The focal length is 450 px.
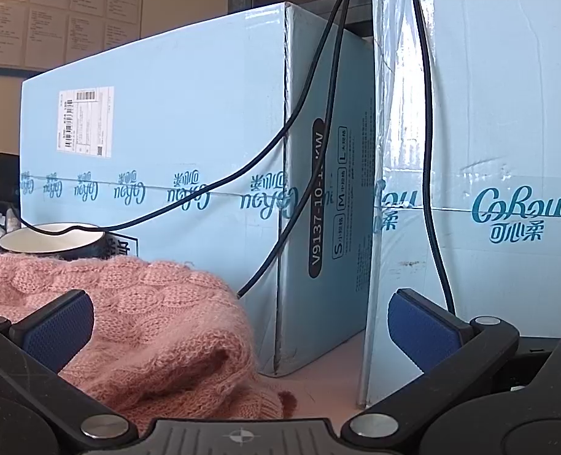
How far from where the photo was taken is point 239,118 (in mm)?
332

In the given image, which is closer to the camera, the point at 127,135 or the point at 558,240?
the point at 558,240

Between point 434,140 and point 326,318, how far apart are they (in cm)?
18.6

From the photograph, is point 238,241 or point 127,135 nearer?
point 238,241

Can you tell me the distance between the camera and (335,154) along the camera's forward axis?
359 millimetres

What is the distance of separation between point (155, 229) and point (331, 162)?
0.560 ft

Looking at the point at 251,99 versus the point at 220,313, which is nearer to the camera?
the point at 220,313

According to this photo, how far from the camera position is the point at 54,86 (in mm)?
508

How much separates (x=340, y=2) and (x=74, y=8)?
7.063 ft

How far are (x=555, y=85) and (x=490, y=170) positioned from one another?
0.209ft

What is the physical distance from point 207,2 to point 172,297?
2888 mm

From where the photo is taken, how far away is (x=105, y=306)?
0.253 metres

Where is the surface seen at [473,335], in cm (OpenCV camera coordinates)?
(4.4, 2.5, 9.6)

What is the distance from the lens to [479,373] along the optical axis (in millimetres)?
74

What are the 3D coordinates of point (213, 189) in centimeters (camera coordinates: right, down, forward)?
(-4.8, -2.7, 32.3)

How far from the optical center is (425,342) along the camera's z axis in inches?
4.42

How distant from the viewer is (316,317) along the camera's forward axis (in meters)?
0.365

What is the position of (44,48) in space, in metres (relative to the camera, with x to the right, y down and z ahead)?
(-1.121, -0.846, 1.860)

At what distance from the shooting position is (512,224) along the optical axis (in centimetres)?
23.8

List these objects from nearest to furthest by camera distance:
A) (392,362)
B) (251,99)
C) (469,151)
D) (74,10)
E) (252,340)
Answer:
1. (252,340)
2. (469,151)
3. (392,362)
4. (251,99)
5. (74,10)

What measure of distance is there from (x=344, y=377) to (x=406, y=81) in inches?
8.84

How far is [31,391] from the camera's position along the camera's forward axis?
64 millimetres

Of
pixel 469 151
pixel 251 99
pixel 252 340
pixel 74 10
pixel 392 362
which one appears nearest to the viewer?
pixel 252 340
